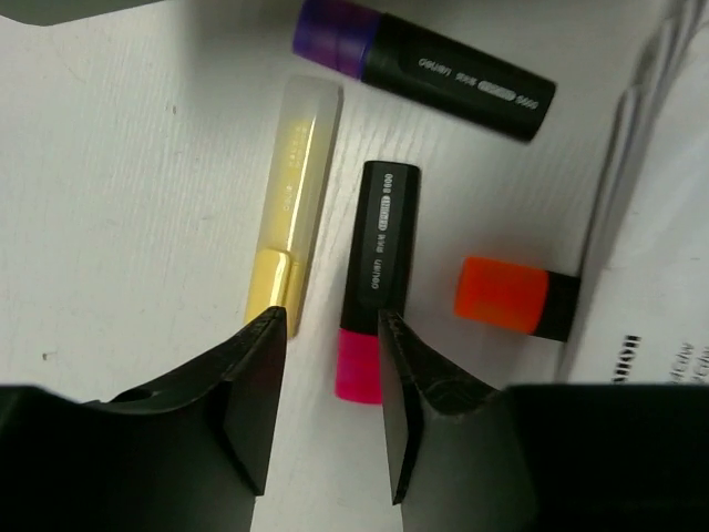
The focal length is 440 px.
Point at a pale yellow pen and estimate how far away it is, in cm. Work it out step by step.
Pixel: (294, 200)
Edges: (263, 201), (321, 211)
Size in pixels = √((321 − 263)² + (211 − 201)²) = 59 px
Physical size ≈ 2.6 cm
Distance = focal length × physical size / size in pixels = 440 × 2.6 / 59 = 19.4 cm
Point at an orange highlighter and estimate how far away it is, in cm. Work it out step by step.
Pixel: (515, 297)
Edges: (458, 284), (573, 310)
Size in pixels = √((573 − 458)² + (310 − 284)²) = 118 px
Physical size ≈ 4.6 cm
Distance = focal length × physical size / size in pixels = 440 × 4.6 / 118 = 17.2 cm
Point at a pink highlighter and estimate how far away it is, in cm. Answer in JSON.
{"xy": [377, 278], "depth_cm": 18.2}
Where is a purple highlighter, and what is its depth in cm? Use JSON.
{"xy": [427, 67], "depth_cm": 16.7}
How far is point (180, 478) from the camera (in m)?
0.061
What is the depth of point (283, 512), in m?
0.224
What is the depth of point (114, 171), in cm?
21.2
